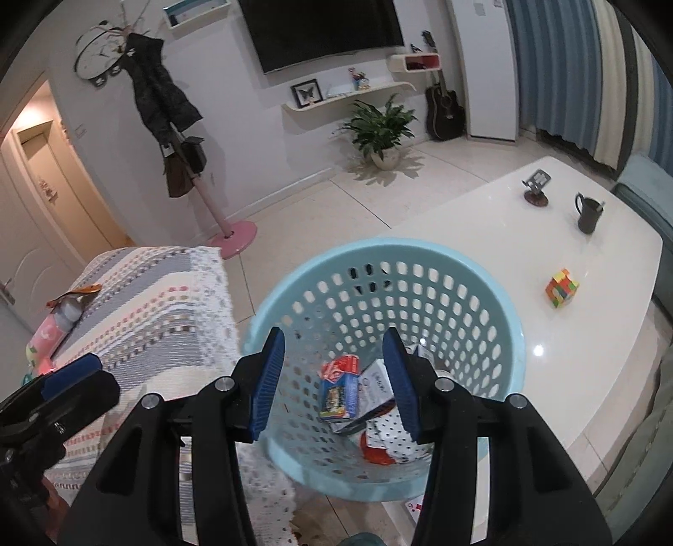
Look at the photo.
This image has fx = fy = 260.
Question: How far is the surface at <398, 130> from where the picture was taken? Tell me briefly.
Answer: The depth is 148.0 cm.

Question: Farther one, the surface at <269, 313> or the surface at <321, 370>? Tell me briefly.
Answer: The surface at <321, 370> is the more distant one.

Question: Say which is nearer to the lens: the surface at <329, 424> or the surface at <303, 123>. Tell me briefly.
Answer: It's the surface at <329, 424>.

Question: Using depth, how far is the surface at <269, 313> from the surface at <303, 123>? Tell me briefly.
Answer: Close to 167.4 cm.

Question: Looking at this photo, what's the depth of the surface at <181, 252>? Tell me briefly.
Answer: Maybe 27.4 cm.

